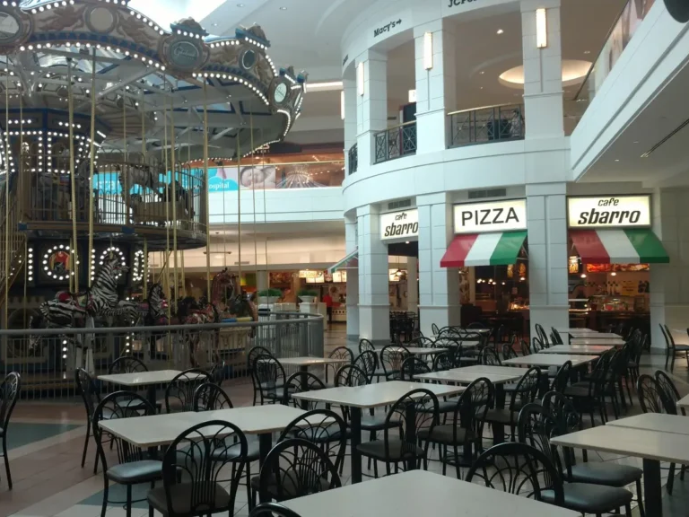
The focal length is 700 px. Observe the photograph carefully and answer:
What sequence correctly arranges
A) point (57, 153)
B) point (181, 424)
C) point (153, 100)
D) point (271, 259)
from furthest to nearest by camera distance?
point (271, 259) > point (153, 100) > point (57, 153) > point (181, 424)

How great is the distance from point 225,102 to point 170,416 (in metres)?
9.82

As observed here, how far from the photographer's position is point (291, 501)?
3.14 meters

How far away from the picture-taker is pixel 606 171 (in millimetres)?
14993

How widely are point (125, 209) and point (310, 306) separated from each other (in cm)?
1551

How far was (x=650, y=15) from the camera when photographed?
8607mm

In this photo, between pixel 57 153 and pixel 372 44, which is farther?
pixel 372 44

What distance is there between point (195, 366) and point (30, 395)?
8.12 ft

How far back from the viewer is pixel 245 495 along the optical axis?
5.59 m

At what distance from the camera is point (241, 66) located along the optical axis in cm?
1108

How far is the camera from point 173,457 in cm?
416

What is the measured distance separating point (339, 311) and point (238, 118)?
2018 centimetres

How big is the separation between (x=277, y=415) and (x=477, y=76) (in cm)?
1983

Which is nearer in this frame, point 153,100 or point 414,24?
point 153,100

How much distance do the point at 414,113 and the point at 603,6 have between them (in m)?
5.36

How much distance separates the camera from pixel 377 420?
6.55 meters

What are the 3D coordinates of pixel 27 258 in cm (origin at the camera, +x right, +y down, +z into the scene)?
(-566, -1, 1229)

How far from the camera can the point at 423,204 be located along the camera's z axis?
17993mm

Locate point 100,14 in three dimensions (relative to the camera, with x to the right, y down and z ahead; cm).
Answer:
(-328, -327, 928)

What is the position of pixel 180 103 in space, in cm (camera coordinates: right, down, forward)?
(-327, -310, 1394)

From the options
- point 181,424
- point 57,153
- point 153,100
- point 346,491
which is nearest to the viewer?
point 346,491

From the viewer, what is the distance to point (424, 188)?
17884 mm

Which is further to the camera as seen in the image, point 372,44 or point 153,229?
point 372,44
